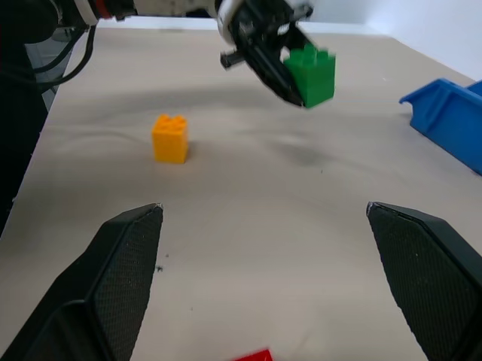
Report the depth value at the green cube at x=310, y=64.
10.4in
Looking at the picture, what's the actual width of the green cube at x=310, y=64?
1.6in
